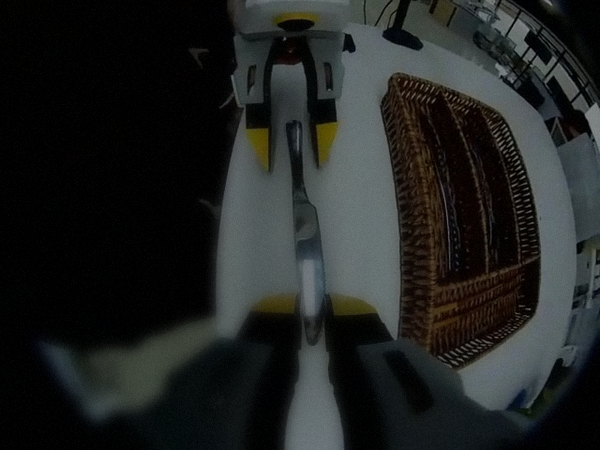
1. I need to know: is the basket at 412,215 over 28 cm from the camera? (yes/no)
no
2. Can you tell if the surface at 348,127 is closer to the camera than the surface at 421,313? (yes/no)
no
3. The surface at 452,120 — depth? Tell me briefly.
Maybe 18.9 cm.
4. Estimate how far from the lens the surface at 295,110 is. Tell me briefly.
Looks like 23.2 cm.
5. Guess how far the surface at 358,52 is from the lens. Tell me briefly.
About 28.2 cm from the camera.
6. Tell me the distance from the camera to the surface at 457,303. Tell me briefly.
About 16.3 cm from the camera.
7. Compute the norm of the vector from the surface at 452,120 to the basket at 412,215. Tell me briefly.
About 15.0 cm, straight-line.
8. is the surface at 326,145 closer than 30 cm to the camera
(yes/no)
yes
